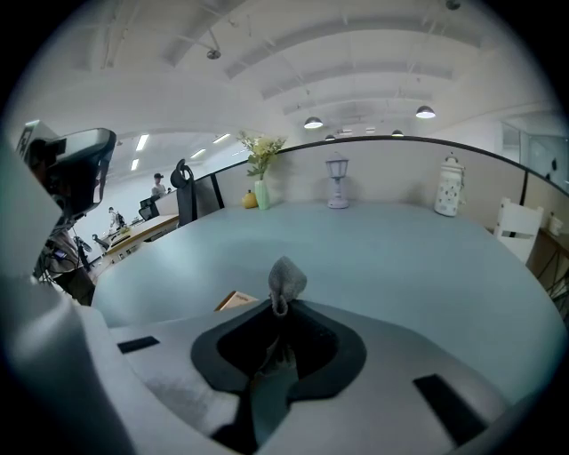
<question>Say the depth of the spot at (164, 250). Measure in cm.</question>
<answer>Close to 37.6 centimeters.</answer>
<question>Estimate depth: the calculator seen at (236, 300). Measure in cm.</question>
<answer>Looks like 13.8 centimeters.</answer>
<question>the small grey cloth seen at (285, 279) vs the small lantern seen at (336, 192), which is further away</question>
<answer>My answer is the small lantern.</answer>
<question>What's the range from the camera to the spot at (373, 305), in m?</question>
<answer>The depth is 0.128 meters.</answer>
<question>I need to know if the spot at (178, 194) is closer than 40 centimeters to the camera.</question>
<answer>Nope.</answer>
